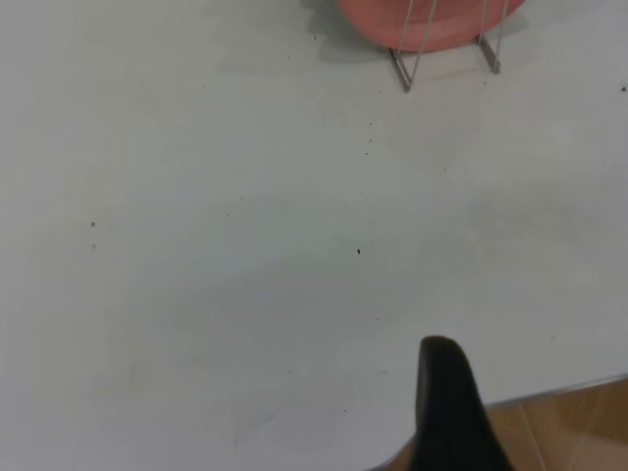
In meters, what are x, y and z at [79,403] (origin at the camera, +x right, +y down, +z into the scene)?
(-0.171, 0.114, 0.430)

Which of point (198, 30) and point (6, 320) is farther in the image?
point (198, 30)

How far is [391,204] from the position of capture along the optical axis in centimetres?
49.6

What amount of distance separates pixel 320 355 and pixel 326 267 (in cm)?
7.1

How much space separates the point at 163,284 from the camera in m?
0.47

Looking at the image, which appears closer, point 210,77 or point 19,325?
point 19,325

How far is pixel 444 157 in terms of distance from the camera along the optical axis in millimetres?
516

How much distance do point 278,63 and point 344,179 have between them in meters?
0.14

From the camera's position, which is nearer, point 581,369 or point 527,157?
point 581,369

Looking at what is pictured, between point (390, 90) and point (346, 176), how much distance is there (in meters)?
0.10

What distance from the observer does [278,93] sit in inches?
21.72

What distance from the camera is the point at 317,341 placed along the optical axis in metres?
0.45

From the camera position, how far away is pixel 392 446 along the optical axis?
412 millimetres

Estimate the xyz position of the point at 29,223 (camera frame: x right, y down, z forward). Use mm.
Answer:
(-238, -16, 497)

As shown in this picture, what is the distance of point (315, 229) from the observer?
1.601ft

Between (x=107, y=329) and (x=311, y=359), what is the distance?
0.15 m

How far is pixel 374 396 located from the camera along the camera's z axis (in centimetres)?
42.7

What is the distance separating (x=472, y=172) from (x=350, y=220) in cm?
11.3

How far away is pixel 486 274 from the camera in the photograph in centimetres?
46.6

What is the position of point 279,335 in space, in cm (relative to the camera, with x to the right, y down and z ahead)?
(-3.1, 6.9, 44.9)

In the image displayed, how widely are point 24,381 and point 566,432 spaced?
38.4 cm
